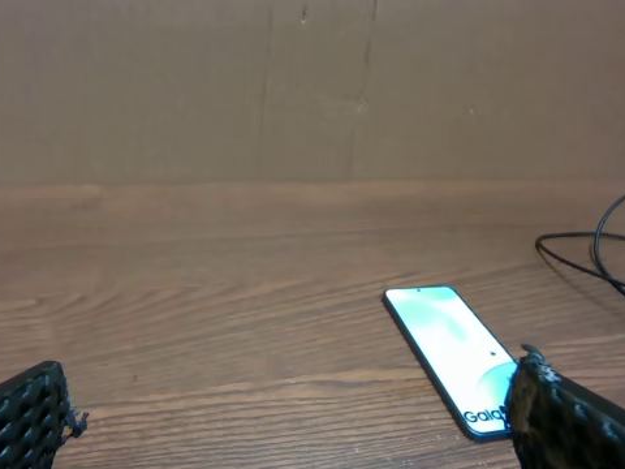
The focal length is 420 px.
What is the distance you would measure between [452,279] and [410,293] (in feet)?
0.25

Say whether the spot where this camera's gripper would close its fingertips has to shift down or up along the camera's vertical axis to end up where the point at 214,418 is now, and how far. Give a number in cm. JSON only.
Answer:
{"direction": "down", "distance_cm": 8.8}

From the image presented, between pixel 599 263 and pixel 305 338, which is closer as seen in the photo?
pixel 305 338

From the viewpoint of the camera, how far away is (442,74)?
2.131ft

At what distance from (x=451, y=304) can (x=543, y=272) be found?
6.43 inches

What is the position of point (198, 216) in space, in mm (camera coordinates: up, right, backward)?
(22, -141, -511)

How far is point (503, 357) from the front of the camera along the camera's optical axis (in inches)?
13.94

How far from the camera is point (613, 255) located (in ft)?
1.84

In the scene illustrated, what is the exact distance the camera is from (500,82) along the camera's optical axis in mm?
686

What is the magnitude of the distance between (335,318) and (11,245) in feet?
1.10

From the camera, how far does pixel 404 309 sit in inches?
15.42

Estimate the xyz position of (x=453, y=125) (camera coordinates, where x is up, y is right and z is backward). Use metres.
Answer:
(0.174, 0.224, -0.697)

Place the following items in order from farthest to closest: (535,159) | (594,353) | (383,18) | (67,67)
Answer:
(535,159) → (383,18) → (67,67) → (594,353)

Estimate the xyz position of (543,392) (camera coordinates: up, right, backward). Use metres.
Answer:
(-0.029, 0.042, -0.080)

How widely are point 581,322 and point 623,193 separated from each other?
47.8 centimetres

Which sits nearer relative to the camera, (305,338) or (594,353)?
(305,338)

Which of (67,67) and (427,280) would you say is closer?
(427,280)

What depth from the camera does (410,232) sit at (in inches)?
21.55

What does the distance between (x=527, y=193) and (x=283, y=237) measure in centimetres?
45.5

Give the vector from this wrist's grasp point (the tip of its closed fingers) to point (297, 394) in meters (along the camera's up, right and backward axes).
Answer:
(-0.080, -0.002, -0.207)

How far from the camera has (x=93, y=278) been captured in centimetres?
38.2

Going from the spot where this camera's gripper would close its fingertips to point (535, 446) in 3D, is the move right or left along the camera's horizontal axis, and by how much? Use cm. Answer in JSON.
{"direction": "right", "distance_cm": 5.1}

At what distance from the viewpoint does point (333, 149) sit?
650 mm

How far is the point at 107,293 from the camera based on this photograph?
14.34 inches

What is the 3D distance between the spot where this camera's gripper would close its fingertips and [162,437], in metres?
0.20

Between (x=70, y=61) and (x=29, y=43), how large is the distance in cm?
4.6

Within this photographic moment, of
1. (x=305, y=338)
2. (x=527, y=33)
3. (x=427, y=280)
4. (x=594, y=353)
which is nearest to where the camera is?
(x=305, y=338)
